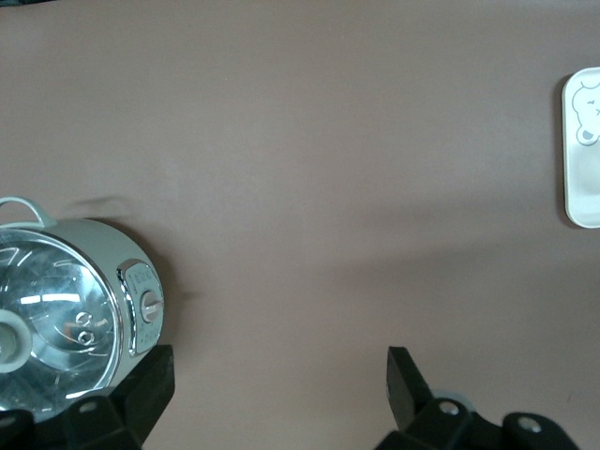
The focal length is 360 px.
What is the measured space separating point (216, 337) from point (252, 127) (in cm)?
31.9

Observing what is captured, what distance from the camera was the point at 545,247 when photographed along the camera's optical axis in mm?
528

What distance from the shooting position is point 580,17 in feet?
1.65

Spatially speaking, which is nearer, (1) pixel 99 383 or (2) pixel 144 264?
(1) pixel 99 383

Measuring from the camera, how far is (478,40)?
50.8 cm

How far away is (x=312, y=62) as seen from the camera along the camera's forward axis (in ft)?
1.70

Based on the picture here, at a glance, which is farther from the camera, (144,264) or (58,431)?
(144,264)

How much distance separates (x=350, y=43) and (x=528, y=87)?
0.26 m

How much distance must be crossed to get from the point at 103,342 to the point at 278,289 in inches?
9.48

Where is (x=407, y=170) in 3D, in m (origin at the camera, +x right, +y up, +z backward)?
(0.151, 0.085, -0.525)

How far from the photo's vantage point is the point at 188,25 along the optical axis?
517 mm

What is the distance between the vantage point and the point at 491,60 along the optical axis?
51.0cm

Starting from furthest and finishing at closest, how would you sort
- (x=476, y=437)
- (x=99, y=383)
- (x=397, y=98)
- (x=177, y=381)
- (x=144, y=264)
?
(x=177, y=381) → (x=397, y=98) → (x=144, y=264) → (x=99, y=383) → (x=476, y=437)

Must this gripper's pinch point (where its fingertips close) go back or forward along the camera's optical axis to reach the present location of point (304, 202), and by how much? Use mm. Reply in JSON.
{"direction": "forward", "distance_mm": 368}

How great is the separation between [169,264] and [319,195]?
0.25 metres

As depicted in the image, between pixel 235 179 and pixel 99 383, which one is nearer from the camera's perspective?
pixel 99 383

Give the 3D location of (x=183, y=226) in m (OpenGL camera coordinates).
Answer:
(-0.178, 0.004, -0.540)

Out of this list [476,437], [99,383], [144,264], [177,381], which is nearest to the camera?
[476,437]

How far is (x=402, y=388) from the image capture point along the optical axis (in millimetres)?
126

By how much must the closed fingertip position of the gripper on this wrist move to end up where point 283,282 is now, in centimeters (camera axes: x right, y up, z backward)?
(-1.9, -1.8, -37.8)

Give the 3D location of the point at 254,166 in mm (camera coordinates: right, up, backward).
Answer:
(-71, 91, -530)

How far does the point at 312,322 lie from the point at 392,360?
414mm

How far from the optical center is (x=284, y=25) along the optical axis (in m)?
0.51

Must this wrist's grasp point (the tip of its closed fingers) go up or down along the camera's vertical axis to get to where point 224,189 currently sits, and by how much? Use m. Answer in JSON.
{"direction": "up", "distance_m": 0.120}

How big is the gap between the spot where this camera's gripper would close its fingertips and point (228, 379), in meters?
0.44

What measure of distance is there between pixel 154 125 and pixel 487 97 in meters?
0.48

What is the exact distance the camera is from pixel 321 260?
0.54 meters
